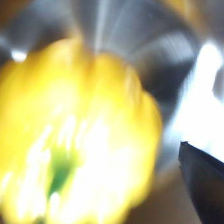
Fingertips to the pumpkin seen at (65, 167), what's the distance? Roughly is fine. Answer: The distance from the fingertips to the pumpkin seen at (65, 167) is 2 cm.
